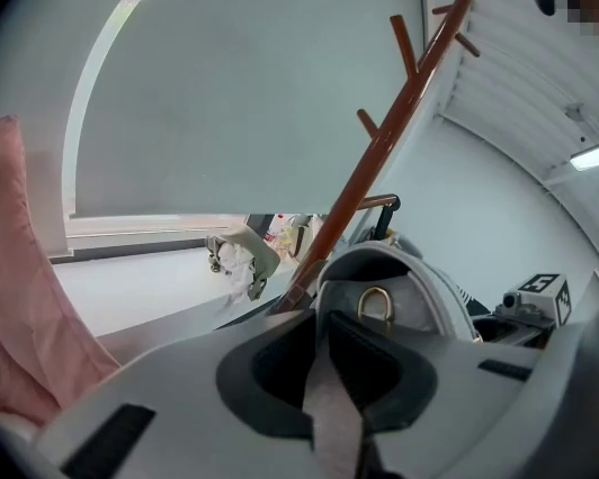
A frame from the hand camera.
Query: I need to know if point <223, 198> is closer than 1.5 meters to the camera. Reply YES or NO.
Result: YES
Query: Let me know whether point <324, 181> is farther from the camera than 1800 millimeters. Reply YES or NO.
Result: NO
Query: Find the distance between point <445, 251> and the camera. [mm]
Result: 1926
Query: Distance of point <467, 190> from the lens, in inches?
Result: 65
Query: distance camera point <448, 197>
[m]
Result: 1.82
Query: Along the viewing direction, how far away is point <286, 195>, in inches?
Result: 37
